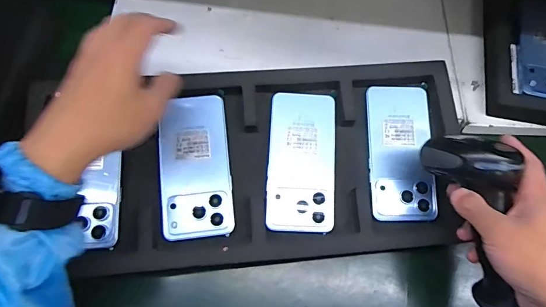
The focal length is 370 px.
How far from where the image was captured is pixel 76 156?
283mm

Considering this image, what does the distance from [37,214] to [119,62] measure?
0.127 meters

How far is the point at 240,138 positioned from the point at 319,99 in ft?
0.339

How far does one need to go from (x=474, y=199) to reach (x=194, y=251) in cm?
28.3

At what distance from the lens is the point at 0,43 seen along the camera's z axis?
449 mm

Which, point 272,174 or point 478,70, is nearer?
point 272,174

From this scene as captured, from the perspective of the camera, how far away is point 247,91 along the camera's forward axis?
422mm

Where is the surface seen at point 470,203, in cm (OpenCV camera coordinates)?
(17.8, 4.5, 31.6)

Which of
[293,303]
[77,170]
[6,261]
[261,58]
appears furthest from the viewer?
[261,58]

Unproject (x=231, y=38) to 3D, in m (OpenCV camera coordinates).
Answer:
(-0.053, -0.150, 0.489)

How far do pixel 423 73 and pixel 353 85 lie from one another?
0.292 ft

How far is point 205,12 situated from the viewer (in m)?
0.504

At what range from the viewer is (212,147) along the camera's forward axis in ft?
1.366

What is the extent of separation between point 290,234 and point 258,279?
0.061 metres

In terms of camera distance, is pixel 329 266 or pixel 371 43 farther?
pixel 371 43

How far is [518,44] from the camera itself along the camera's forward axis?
0.477m

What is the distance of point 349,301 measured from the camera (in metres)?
0.384

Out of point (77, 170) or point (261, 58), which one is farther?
point (261, 58)

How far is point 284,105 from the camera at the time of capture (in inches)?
16.78

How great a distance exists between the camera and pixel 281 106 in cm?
42.6

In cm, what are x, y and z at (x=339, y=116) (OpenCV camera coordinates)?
(7.8, -4.4, 42.7)

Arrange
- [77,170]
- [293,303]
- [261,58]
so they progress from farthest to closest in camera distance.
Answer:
[261,58], [293,303], [77,170]

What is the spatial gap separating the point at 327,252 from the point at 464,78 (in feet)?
0.985
